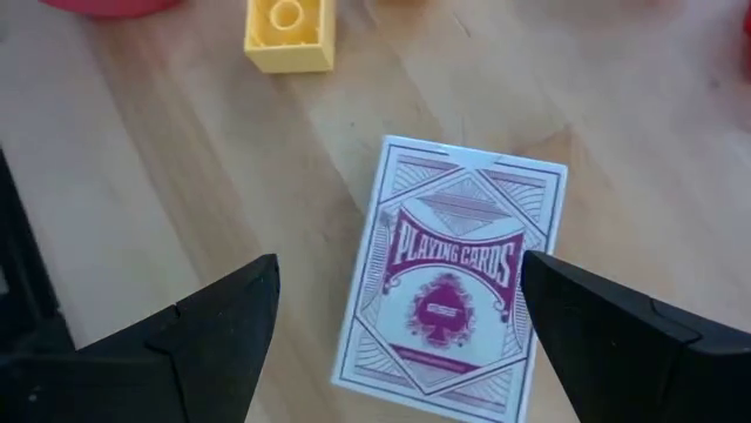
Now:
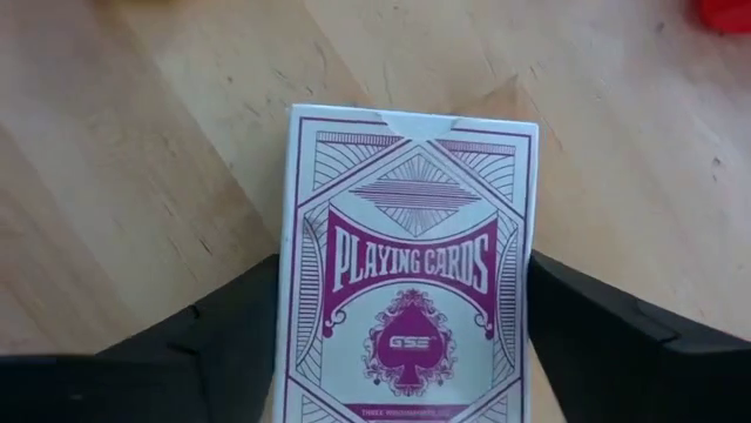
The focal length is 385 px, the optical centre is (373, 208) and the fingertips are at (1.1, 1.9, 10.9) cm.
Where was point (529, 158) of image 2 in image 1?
[557, 190]
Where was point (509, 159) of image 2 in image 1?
[540, 189]
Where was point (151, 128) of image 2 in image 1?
[300, 157]
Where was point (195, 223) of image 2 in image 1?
[320, 222]
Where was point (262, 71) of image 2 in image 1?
[374, 119]
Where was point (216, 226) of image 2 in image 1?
[333, 224]
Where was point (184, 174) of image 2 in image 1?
[317, 188]
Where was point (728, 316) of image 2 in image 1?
out of view
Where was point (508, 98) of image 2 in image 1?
[564, 141]
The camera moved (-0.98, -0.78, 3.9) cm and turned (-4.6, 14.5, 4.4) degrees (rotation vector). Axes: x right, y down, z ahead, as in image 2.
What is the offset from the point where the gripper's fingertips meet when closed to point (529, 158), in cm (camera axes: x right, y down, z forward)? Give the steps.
Same point in image 1: (557, 190)
Lens distortion: small
With the camera's turn undone = (557, 190) rotated by (4.6, -14.5, -4.4) degrees = (446, 152)
Disparity in x = 446 - 529 = -83 px
Pixels from centre = 446 - 373 = 73 px
Depth = (focal length × move right - pixels from centre × move ahead) / disparity = (385 × (-0.98) - 73 × 3.9) / (-83) = (-377.3 - 284.7) / (-83) = -662 / (-83) = 8.0 cm
Right of the camera = (x - centre x) × depth / focal length = (529 - 373) × 8.0 / 385 = 3.2 cm
Down from the camera = (y - centre y) × depth / focal length = (158 - 208) × 8.0 / 385 = -1.0 cm
From the fingertips = (right, down, depth) - fingertips = (3.2, -1.0, 8.0) - (1.1, 1.9, 10.9) = (2.1, -2.9, -2.9) cm
Would closing now pinch that exact spot? no
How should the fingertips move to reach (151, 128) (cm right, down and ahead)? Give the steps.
Same point in image 1: (300, 157)
Lens distortion: small
With the camera's turn undone = (300, 157) rotated by (4.6, -14.5, -4.4) degrees = (184, 129)
Disparity in x = 184 - 151 = 33 px
Pixels from centre = 184 - 373 = -189 px
Depth = (focal length × move right - pixels from centre × move ahead) / disparity = (385 × (-0.98) - (-189) × 3.9) / 33 = (-377.3 - (-737.1)) / 33 = 359.8 / 33 = 10.9 cm
Right of the camera = (x - centre x) × depth / focal length = (151 - 373) × 10.9 / 385 = -6.3 cm
Down from the camera = (y - centre y) × depth / focal length = (128 - 208) × 10.9 / 385 = -2.3 cm
From the fingertips = (right, down, depth) - fingertips = (-6.3, -2.3, 10.9) - (1.1, 1.9, 10.9) = (-7.4, -4.2, 0.0) cm
Would closing now pinch that exact spot? no
